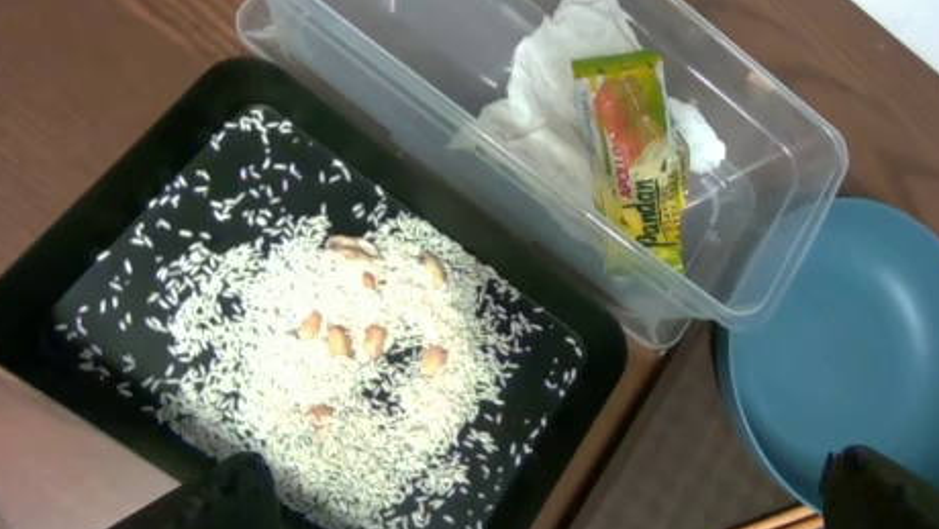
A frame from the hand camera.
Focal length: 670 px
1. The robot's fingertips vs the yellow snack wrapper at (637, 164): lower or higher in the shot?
In the shot, the robot's fingertips appear lower than the yellow snack wrapper at (637, 164).
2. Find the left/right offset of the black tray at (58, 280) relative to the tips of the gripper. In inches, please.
That's 9.7 in to the left.
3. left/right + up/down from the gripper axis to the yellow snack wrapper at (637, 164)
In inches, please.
Go 2.1 in to the right and 2.2 in down.
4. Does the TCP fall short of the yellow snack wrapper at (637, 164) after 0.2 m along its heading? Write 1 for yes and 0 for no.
1
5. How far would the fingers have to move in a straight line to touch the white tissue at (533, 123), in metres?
The gap is 0.329 m.
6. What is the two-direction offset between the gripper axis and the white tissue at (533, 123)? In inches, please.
Aligning the claw with the white tissue at (533, 123) in the gripper's own frame takes 0.3 in to the left and 1.4 in down.
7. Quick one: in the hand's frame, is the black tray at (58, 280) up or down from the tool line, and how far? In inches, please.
The TCP, moving up or down in the gripper's frame to center on the black tray at (58, 280), needs to go 3.4 in down.
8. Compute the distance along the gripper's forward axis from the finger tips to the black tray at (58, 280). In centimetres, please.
Something like 21.8 cm.
